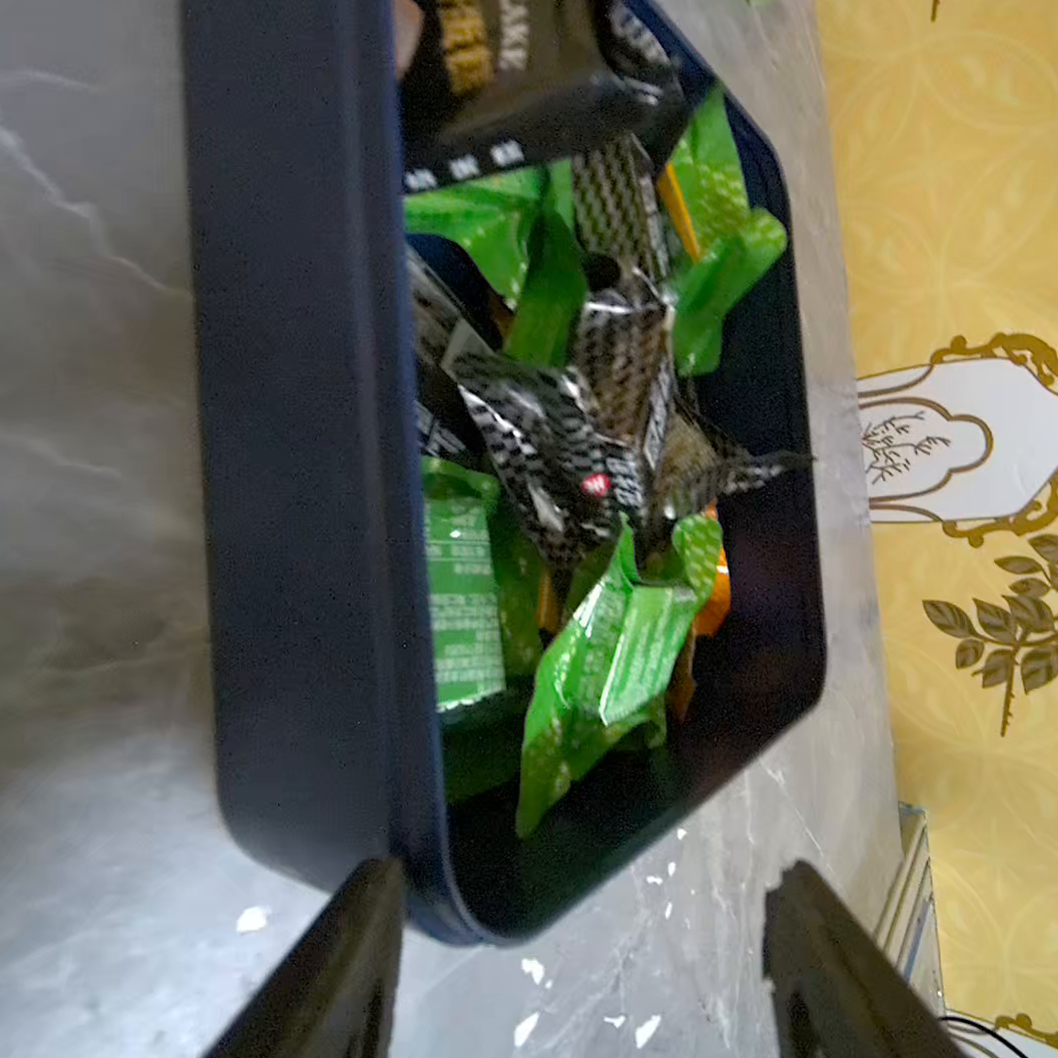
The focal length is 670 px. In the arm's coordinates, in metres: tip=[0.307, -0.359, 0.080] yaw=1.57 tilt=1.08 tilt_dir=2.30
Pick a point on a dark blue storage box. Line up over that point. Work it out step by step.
Dark blue storage box: at (305, 363)
Going straight down, the gripper lands at: (285, 818)
Error right in the picture ≈ -0.023 m, after correcting for the viewing angle (in raw pixels, the point is right of the landing spot)
Error up in the picture ≈ 0.076 m
Picture right, in the arm's axes = (cos(yaw), sin(yaw)) = (cos(1.57), sin(1.57)) = (0.001, 1.000)
Picture up, in the arm's axes = (-sin(yaw), cos(yaw)) = (-1.000, 0.001)
Move = error right × picture right + error up × picture up = -0.023 × (0.001, 1.000) + 0.076 × (-1.000, 0.001) = (-0.076, -0.023) m
Goal = tip + move = (0.307, -0.359) + (-0.076, -0.023) = (0.231, -0.382) m
Distance to move = √((-0.076)² + (-0.023)²) = 0.079 m
Lined up before the move (within 0.02 m)? 0.079 ≥ 0.02, so no
